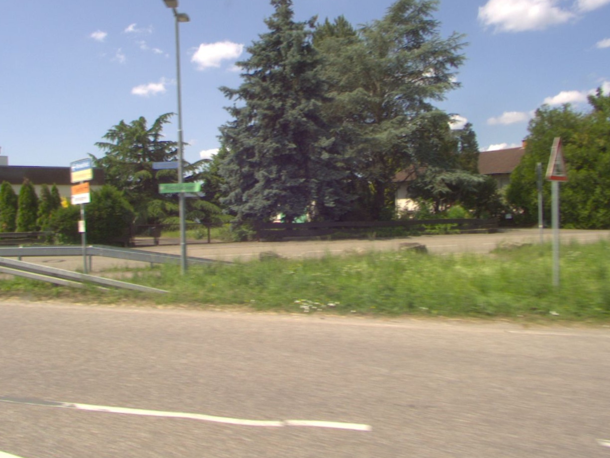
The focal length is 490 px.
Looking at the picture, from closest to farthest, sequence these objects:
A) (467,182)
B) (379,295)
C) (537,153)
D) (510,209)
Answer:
(379,295)
(467,182)
(537,153)
(510,209)

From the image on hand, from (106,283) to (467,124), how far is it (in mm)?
31411

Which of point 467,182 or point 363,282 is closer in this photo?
point 363,282

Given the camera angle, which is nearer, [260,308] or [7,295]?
[260,308]

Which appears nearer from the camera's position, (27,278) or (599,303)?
(599,303)

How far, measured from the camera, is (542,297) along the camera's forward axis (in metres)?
8.32

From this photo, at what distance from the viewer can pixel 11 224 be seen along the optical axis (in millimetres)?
21670

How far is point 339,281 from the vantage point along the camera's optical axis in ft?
30.8

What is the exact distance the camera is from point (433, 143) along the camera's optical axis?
38.8 m

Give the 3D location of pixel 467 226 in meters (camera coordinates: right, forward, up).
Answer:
(10.29, 31.96, 0.17)

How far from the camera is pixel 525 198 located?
3805 centimetres

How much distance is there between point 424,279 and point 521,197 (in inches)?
1274

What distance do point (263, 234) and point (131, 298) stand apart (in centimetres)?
1627

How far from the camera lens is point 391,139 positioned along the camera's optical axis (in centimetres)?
2999

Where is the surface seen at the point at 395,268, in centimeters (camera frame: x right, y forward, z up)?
(173, 954, -72)

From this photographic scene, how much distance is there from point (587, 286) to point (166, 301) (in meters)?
7.27

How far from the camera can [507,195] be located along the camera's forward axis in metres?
40.1

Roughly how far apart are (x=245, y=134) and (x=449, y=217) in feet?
44.8

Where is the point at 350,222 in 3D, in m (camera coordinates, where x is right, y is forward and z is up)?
(2.60, 28.54, 0.38)

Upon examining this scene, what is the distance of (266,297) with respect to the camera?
358 inches

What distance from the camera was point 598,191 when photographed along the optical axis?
35359 millimetres

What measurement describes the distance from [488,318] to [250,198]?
19.4 metres

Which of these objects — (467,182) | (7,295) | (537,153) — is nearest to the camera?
(7,295)
